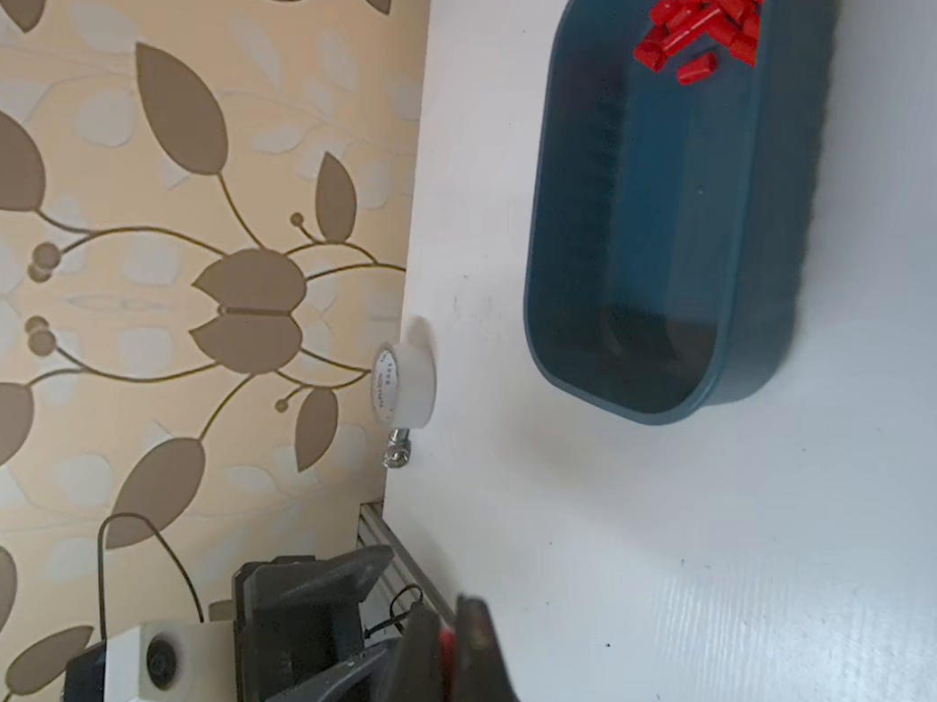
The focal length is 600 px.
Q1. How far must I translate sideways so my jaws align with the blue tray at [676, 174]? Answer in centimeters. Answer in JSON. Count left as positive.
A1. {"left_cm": -14.8}

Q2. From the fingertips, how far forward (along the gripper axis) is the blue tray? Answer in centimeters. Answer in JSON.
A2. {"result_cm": 31.3}

